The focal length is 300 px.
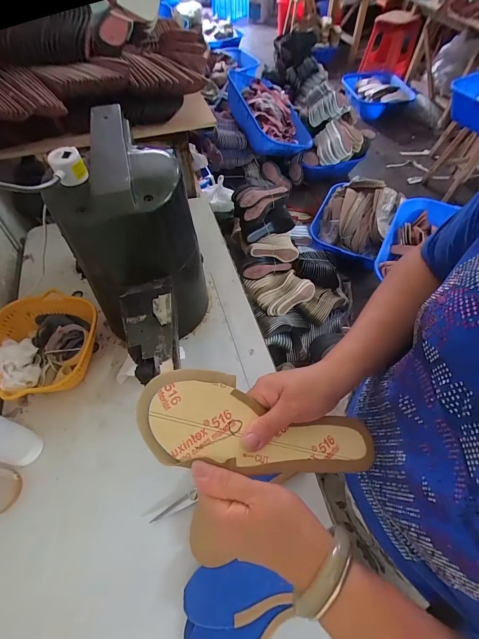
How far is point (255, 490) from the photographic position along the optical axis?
244 millimetres

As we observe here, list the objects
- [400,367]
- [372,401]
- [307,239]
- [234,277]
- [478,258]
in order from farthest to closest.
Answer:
[307,239] → [234,277] → [372,401] → [400,367] → [478,258]

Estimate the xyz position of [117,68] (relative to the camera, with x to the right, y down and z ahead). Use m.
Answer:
(-0.266, -0.545, 0.655)

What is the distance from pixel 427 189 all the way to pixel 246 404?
268.2 centimetres

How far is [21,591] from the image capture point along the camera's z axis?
434mm

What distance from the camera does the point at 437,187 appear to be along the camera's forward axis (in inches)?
90.22

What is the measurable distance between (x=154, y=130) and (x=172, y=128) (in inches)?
2.01

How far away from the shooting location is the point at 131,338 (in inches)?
17.43

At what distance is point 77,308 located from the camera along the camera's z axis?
63.0 centimetres

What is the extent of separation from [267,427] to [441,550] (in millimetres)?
147

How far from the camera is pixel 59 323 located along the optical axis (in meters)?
0.637

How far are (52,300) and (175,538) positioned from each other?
498 millimetres

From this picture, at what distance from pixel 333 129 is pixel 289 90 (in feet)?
1.403

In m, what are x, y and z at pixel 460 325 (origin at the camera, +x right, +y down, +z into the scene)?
(0.144, 0.004, 0.196)

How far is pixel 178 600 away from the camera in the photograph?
42.6 centimetres

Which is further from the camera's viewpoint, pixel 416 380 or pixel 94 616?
pixel 94 616

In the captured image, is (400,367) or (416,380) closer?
(416,380)

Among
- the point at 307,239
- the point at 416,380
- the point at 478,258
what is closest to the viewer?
the point at 478,258

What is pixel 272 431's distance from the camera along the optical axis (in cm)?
27.6

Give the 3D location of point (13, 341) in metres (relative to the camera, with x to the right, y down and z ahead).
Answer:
(-0.462, 0.046, 0.616)

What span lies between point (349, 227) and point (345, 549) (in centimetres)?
168.2

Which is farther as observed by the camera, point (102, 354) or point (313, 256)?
point (313, 256)

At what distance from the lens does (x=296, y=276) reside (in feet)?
4.733
